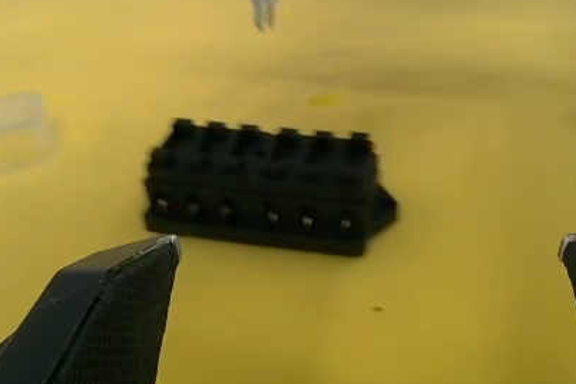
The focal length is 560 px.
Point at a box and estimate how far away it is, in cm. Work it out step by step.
Location: (270, 188)
Edge pixels: (145, 178), (391, 197)
Apparent size = √((391 - 145)² + (197 - 178)²) = 247 px
Real size ≈ 9.8 cm
Depth = focal length · real size / apparent size = 560 · 9.8 / 247 = 22.2 cm
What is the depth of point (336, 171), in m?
0.208
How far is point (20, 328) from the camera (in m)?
0.065
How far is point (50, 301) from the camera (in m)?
0.069
